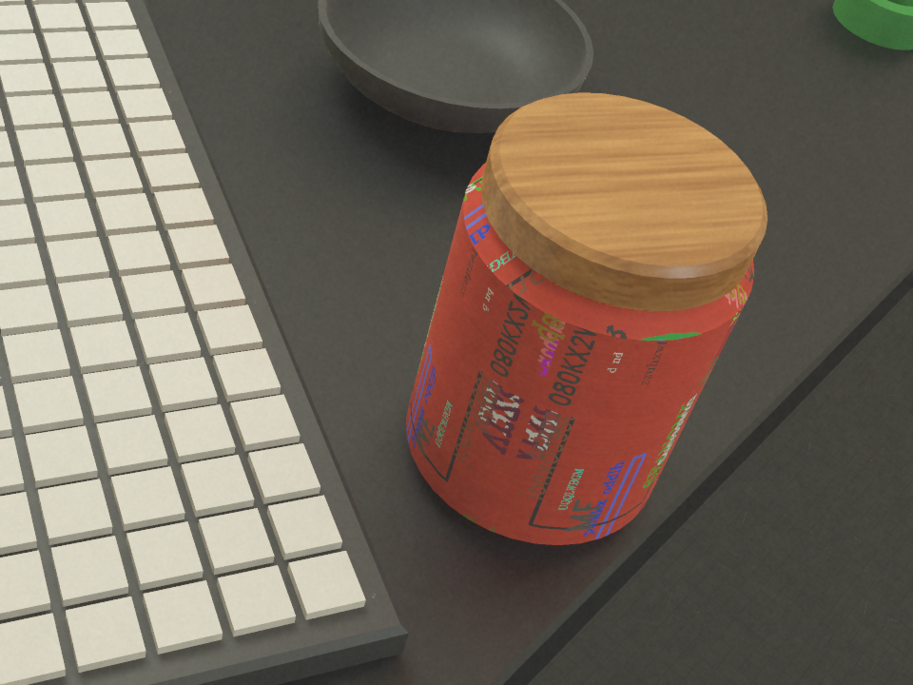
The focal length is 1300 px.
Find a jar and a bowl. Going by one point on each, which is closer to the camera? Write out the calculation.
Jar: at (580, 314), depth ≈ 31.7 cm
Bowl: at (456, 56), depth ≈ 55.2 cm
Depths: 31.7 < 55.2
Closer to the camera: jar
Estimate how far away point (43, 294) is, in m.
0.39
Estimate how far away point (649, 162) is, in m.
0.34
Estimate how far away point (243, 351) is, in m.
0.39
